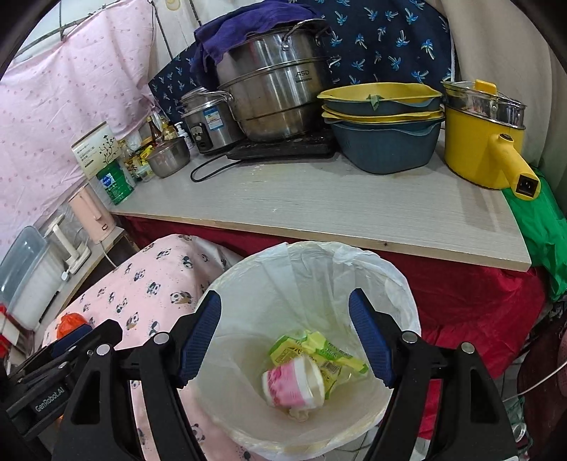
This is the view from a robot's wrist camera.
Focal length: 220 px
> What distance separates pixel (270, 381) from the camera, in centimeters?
28.2 cm
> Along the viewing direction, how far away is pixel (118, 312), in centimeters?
31.2 cm
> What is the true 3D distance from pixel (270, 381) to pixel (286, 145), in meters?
0.450 m
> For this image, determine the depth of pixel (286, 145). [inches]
17.6 in
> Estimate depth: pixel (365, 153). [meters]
0.327 m
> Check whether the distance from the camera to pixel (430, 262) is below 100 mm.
no
